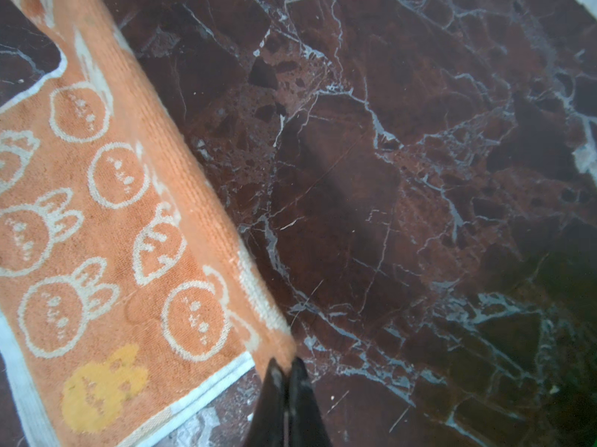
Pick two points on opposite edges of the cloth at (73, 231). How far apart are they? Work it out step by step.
Real size ≈ 26.6 cm
Endpoints: (4, 105), (180, 423)
Size in the image = √((180 - 4)² + (423 - 105)²) = 363 px
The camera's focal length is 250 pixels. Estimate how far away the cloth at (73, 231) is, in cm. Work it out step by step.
Distance from the camera = focal length · real size / size in the image = 250 · 26.6 / 363 = 18.3 cm
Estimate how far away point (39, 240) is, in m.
0.183
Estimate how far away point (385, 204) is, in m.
0.194
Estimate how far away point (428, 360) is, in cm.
17.5
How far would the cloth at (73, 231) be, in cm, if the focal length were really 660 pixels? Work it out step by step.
Distance from the camera = focal length · real size / size in the image = 660 · 26.6 / 363 = 48.4 cm
